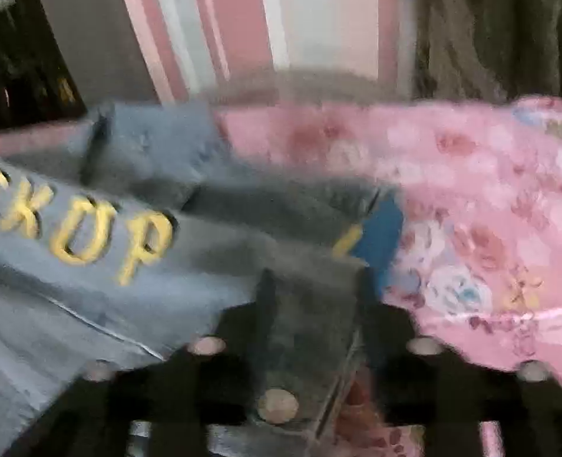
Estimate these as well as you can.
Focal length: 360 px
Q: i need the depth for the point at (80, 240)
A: It's about 20.9 cm away.
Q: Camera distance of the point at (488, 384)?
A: About 6.6 cm.
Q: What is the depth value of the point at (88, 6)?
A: It's 54.2 cm away.
